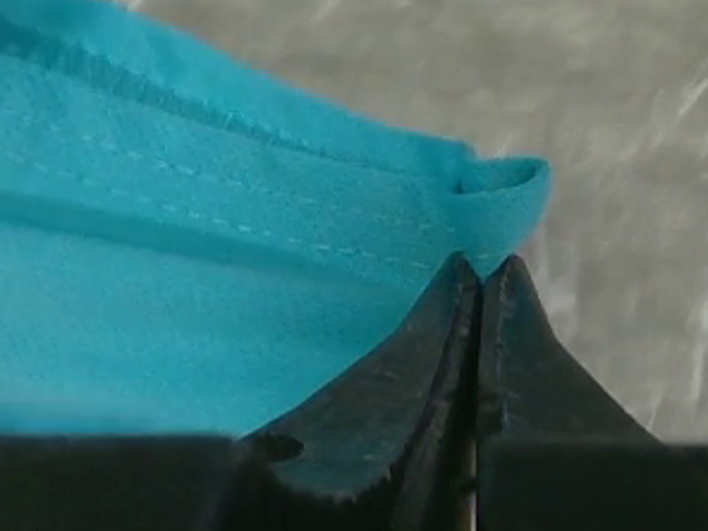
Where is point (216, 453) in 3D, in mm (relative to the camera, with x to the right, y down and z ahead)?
(-5, 7, 37)

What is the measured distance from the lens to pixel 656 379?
311mm

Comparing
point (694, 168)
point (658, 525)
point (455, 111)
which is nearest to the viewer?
point (658, 525)

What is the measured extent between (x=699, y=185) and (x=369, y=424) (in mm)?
255

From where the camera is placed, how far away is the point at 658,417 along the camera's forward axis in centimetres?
31.3

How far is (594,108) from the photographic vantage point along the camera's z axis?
29.5 cm

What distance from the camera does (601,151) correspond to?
11.71 inches

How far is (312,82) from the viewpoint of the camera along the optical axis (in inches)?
10.68

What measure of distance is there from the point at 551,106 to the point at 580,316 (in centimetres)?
6.9

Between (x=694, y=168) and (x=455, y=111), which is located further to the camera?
(x=694, y=168)

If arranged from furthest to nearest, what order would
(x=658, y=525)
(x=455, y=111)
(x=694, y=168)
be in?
(x=694, y=168) → (x=455, y=111) → (x=658, y=525)

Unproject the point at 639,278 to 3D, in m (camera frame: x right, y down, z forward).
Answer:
(0.095, 0.005, 0.306)

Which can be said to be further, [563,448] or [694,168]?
[694,168]

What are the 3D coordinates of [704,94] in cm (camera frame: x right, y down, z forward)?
(11.9, -5.8, 30.5)

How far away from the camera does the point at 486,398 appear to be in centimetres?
9.1

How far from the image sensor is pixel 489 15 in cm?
28.2

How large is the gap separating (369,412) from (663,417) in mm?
251

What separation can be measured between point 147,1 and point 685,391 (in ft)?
0.693

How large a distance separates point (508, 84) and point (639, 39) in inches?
2.00

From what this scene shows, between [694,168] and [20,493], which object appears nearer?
[20,493]

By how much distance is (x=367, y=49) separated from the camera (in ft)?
0.900

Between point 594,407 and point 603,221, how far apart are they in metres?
0.224

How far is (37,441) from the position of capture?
0.039 meters
